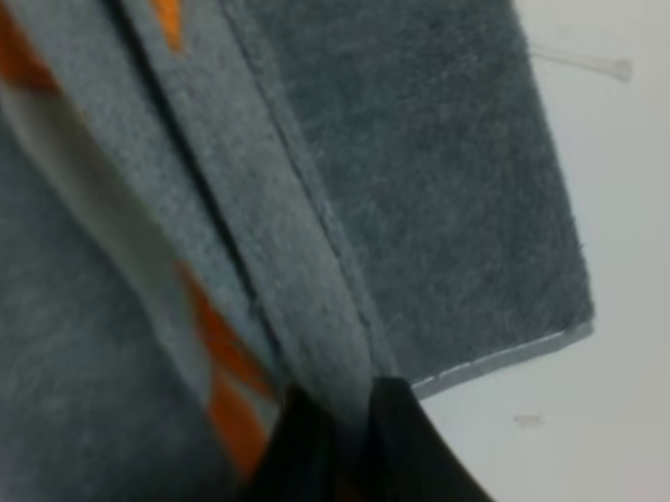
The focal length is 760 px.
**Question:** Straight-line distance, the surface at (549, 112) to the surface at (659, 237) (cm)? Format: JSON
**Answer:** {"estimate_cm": 5.5}

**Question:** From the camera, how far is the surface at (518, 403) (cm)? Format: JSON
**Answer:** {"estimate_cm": 24.7}

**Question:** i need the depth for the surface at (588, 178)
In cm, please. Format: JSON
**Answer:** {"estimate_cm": 23.4}

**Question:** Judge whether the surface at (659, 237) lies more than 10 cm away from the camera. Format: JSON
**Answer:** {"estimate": true}

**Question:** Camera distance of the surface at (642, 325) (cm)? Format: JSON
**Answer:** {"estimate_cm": 24.9}

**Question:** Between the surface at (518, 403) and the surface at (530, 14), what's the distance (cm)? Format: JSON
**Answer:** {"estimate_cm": 11.9}

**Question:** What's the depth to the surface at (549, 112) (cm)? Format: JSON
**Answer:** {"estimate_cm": 22.7}

